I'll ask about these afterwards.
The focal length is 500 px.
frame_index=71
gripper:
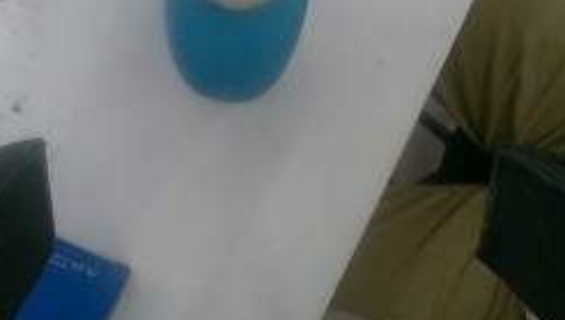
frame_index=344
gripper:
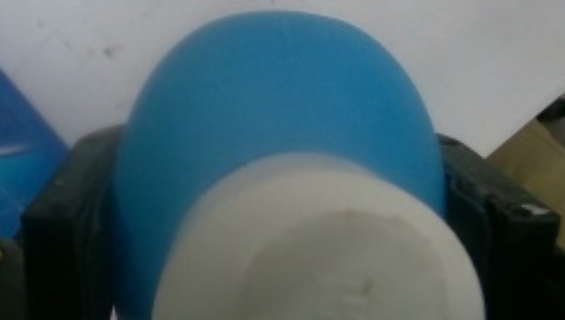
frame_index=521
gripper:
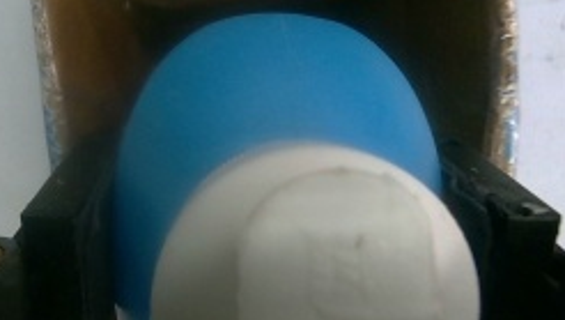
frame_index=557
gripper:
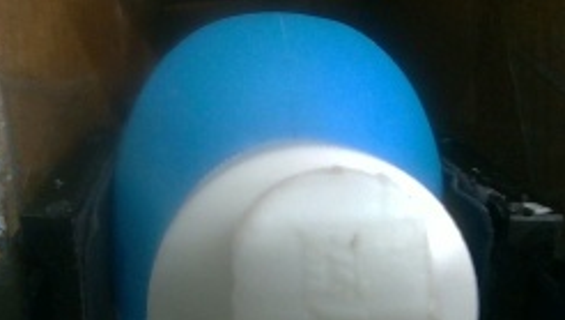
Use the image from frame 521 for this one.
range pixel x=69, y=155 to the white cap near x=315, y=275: 54 mm
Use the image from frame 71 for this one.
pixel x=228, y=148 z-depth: 344 mm
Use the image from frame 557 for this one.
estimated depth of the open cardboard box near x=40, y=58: 89 mm
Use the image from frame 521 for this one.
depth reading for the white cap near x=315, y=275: 56 mm
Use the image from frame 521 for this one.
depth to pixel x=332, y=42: 90 mm
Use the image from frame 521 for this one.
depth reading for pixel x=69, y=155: 87 mm
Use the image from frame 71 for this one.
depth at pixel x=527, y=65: 474 mm
